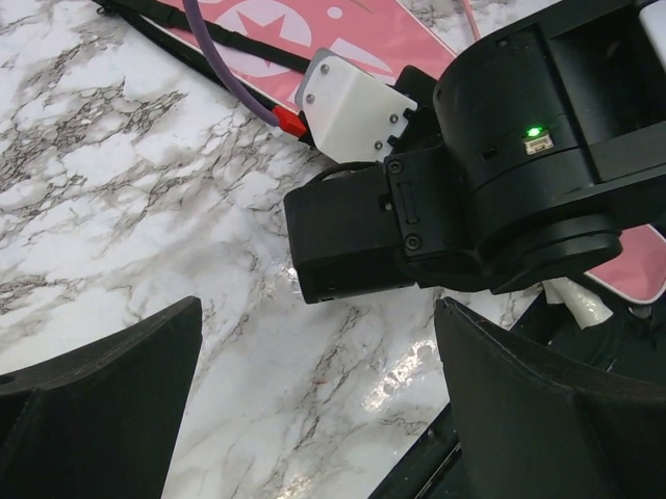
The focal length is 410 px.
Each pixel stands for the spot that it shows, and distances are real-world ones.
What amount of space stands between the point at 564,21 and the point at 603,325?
0.38 meters

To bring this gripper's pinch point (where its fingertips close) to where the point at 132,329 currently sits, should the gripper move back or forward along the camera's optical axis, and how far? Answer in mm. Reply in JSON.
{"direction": "back", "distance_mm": 39}

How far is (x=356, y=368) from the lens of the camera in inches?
13.63

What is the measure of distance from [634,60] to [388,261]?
11.3 cm

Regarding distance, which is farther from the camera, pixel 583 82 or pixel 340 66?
pixel 340 66

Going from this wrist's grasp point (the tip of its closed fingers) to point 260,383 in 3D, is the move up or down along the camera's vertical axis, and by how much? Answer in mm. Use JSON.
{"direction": "down", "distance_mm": 84}

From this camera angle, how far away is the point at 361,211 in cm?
18.3

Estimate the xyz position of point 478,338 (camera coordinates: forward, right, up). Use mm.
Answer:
(105, 37, -22)

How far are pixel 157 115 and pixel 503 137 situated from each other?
34.1cm

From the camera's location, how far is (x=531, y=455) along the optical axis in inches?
3.02

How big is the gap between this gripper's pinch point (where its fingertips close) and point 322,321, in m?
0.21

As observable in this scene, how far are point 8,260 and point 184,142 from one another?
0.17m

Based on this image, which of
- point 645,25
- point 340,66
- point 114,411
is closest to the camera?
point 114,411

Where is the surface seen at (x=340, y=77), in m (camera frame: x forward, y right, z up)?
(0.248, 0.003, 0.108)

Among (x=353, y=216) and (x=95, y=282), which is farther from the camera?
(x=95, y=282)

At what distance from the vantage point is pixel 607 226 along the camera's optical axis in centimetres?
12.8

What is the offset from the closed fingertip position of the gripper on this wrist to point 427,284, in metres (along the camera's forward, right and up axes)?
(0.045, 0.050, 0.004)

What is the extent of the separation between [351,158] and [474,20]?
1.208 ft

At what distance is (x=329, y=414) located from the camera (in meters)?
0.33

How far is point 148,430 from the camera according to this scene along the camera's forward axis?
105 millimetres

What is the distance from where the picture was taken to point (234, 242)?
356 mm

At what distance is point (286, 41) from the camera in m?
0.41

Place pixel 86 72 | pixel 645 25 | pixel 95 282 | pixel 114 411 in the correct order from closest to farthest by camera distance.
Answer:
pixel 114 411, pixel 645 25, pixel 95 282, pixel 86 72

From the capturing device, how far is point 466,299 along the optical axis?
0.39 meters

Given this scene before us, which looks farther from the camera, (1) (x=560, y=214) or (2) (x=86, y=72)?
(2) (x=86, y=72)

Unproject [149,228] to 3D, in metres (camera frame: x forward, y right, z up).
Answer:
(0.343, -0.158, 0.022)

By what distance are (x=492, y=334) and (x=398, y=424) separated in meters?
0.26
